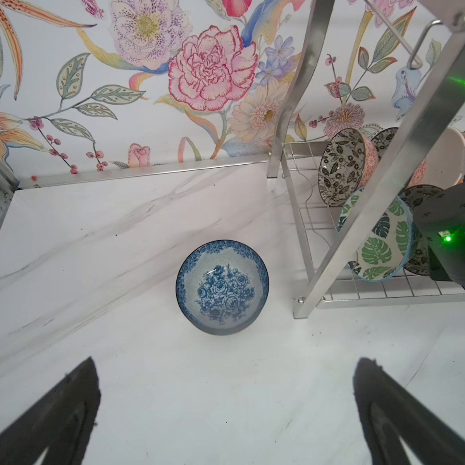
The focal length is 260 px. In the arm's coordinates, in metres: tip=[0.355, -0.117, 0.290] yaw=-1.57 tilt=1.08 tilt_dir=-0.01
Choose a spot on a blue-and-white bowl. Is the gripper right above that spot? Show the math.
Blue-and-white bowl: at (223, 288)
Where the gripper would land: (226, 408)
Gap right in the image ≈ -0.004 m
Gap up in the image ≈ 0.133 m
Image right, in the arm's axes = (cos(yaw), sin(yaw)) = (cos(-1.57), sin(-1.57)) = (0.001, -1.000)
Image up, in the arm's axes = (-sin(yaw), cos(yaw)) = (1.000, 0.001)
Move = gap right × image right + gap up × image up = -0.004 × (0.001, -1.000) + 0.133 × (1.000, 0.001) = (0.133, 0.004) m
New position = tip + move = (0.355, -0.117) + (0.133, 0.004) = (0.488, -0.113) m
Length of the move = √(0.133² + 0.004²) = 0.133 m
Lined up (within 0.02 m)? 0.133 ≥ 0.02, so no
